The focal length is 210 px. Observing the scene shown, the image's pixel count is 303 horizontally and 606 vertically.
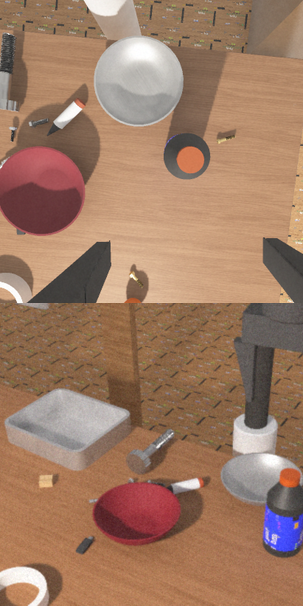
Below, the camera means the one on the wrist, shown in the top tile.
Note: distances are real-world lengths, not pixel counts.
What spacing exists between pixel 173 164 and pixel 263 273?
0.980 feet

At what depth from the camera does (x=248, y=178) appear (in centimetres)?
37.0

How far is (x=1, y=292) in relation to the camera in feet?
1.376

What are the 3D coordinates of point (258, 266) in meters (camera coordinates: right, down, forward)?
(0.197, 0.211, 0.379)

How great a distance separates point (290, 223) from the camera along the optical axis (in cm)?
119.4

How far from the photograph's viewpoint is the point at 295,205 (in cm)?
118.5

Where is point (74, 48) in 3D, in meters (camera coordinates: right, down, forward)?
(-0.134, -0.182, 0.377)

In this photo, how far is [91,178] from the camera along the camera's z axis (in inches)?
15.40

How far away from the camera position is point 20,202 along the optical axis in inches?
15.06

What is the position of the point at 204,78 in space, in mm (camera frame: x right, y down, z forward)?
(95, -129, 363)

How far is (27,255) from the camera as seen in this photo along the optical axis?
41.0 cm

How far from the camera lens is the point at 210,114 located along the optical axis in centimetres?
36.7

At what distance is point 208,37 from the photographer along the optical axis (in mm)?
1157
